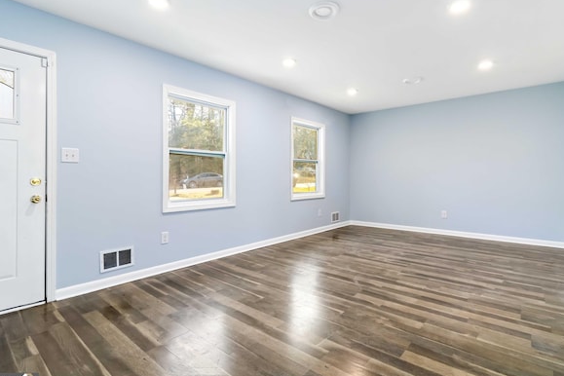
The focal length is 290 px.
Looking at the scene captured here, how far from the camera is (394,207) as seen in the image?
5.98 meters

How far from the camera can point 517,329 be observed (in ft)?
6.55

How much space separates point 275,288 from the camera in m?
2.79

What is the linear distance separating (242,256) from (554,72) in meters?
5.01

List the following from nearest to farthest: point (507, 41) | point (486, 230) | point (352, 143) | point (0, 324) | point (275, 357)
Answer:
1. point (275, 357)
2. point (0, 324)
3. point (507, 41)
4. point (486, 230)
5. point (352, 143)

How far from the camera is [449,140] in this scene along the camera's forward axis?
5259 millimetres

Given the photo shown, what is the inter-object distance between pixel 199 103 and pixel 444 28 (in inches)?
113

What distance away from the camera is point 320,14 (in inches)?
98.8

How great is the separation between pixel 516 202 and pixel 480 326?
3621 millimetres

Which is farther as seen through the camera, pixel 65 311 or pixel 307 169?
pixel 307 169

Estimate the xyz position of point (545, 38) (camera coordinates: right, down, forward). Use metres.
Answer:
(2.74, -1.55, 2.89)

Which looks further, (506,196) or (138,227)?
(506,196)

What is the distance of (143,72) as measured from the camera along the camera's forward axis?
3.14m

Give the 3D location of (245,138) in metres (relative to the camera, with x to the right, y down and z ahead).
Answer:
(-0.53, -0.73, 4.23)

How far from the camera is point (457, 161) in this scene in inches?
204

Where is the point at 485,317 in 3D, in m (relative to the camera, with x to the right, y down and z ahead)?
(1.58, 1.00, 2.18)

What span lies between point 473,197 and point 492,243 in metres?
0.83

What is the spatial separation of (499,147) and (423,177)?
51.6 inches

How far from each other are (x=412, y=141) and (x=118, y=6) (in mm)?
5206

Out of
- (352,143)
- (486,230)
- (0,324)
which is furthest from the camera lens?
(352,143)

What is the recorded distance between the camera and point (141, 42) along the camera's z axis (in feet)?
10.1

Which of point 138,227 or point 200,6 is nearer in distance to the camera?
point 200,6

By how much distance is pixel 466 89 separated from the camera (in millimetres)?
4591
